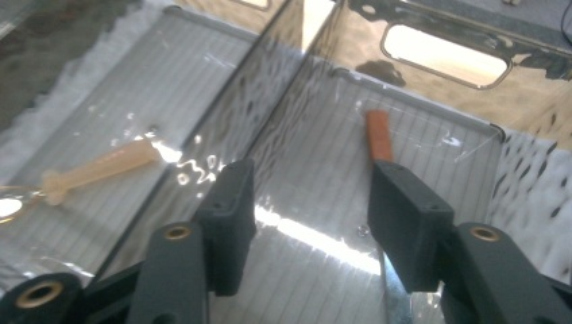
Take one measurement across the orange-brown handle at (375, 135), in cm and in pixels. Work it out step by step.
Physical size ~ 1.7 cm
Endpoints: (367, 137), (389, 134)
Size in the image = sqrt((389 - 367)**2 + (137 - 134)**2) = 22 px
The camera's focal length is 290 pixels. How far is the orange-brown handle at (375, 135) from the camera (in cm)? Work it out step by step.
Distance = focal length * physical size / size in the image = 290 * 1.7 / 22 = 22.4 cm
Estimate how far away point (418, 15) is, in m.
0.192
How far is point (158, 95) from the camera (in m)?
0.251
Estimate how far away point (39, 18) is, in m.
0.199
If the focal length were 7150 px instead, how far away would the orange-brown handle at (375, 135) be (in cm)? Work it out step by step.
Distance = focal length * physical size / size in the image = 7150 * 1.7 / 22 = 552.5 cm
